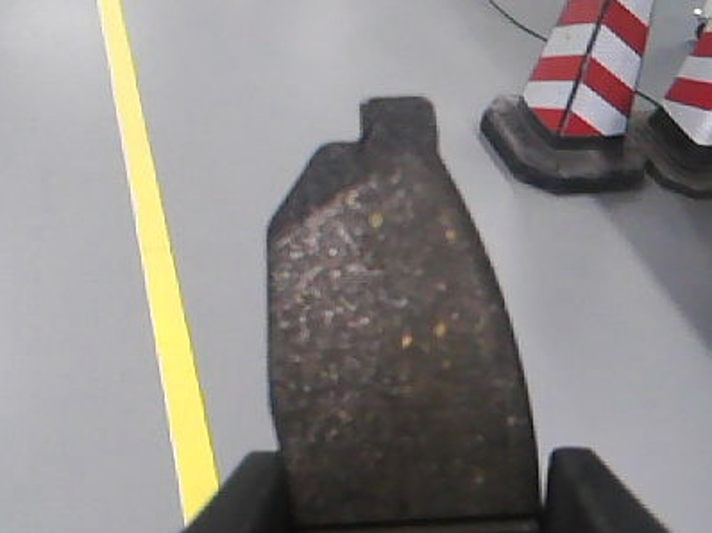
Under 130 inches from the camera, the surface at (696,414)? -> yes
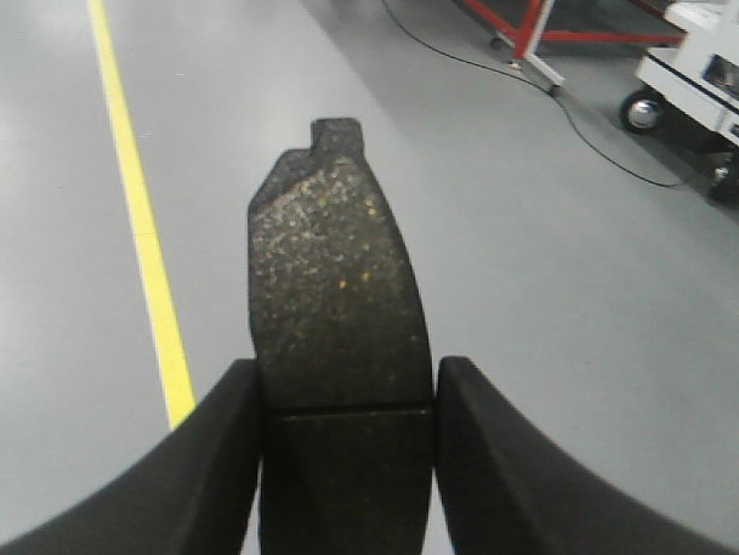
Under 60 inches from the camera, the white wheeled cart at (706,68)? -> no
